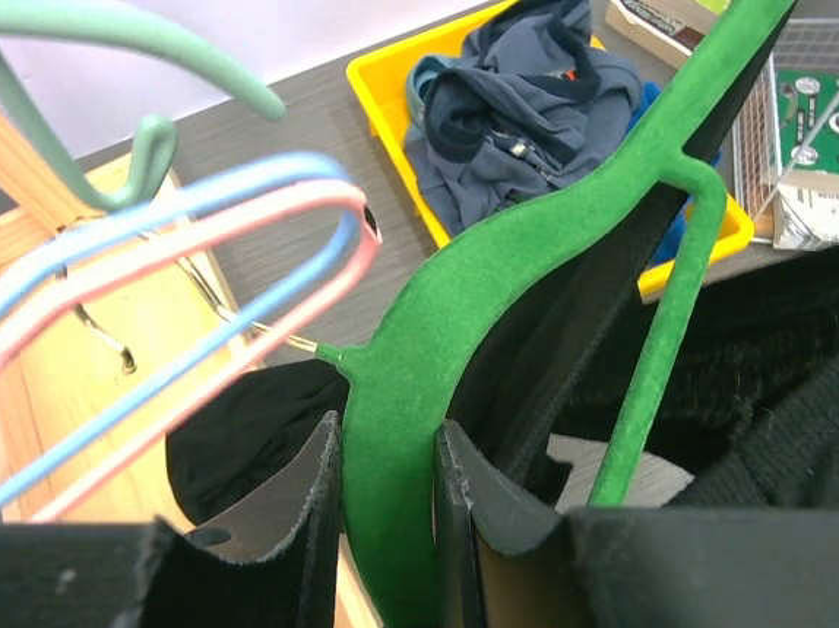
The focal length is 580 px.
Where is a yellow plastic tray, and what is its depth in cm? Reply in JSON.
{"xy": [379, 73], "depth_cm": 62.0}
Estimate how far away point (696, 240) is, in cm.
12.6
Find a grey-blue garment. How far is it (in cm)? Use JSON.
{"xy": [518, 124], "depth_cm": 48.6}
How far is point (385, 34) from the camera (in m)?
0.714
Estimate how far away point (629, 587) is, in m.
0.034
